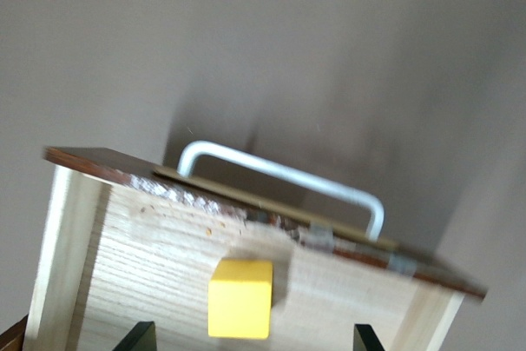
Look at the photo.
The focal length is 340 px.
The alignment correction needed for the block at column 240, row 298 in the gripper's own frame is 1.9 cm to the left and 2.1 cm down.
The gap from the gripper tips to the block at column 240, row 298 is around 10.1 cm.
